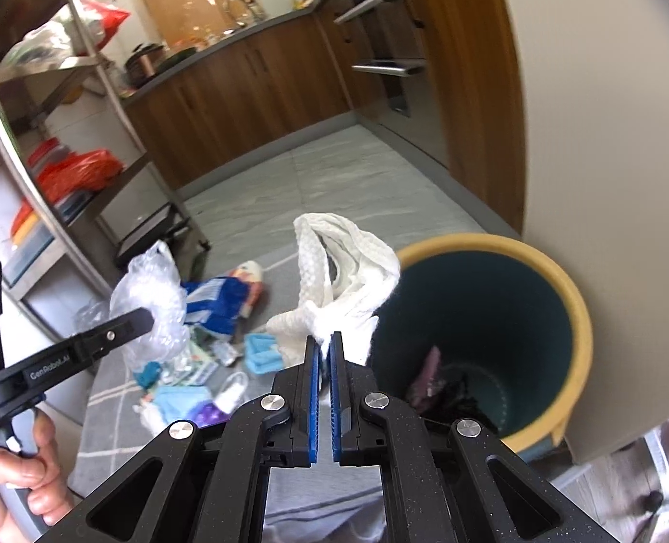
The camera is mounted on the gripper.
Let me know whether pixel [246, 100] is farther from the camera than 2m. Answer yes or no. No
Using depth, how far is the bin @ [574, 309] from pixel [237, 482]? About 0.306m
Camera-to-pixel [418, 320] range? About 0.404m
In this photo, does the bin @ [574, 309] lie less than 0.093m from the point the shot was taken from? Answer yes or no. No
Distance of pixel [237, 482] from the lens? About 0.049m
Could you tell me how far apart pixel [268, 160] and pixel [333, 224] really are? About 1.638m
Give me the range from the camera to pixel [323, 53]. About 1.303m
